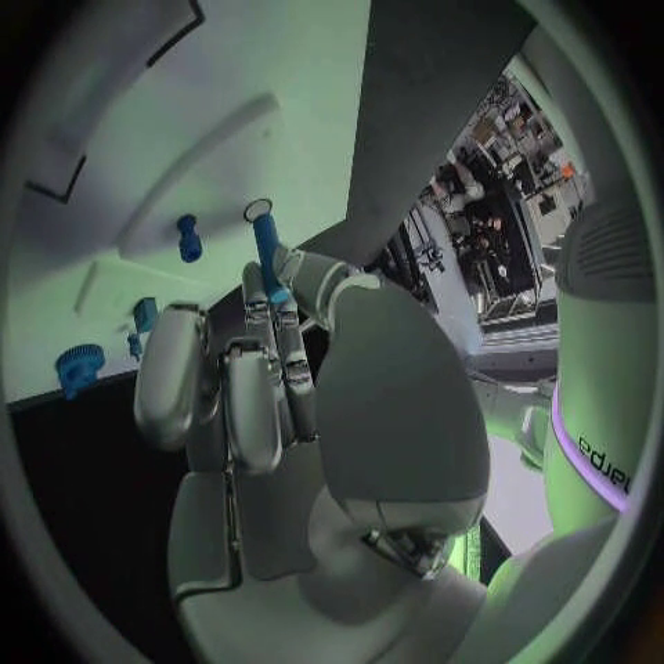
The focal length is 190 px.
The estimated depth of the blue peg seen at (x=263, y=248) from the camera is 12 cm.
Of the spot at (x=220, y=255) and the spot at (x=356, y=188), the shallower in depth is the spot at (x=220, y=255).
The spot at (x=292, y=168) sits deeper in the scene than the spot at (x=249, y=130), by 4 cm.
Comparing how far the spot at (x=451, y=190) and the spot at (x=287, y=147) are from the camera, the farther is the spot at (x=451, y=190).
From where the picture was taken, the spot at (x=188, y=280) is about 14 cm away.
